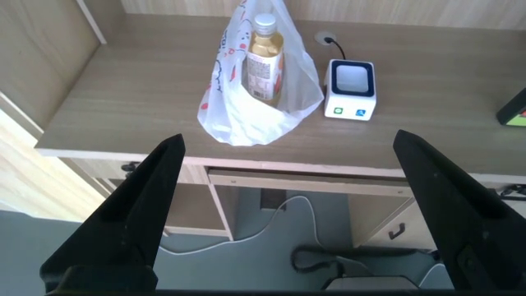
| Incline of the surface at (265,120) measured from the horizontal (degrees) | 82° |
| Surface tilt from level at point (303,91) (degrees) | 47° |
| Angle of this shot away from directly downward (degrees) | 34° |
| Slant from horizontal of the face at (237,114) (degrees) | 78° |
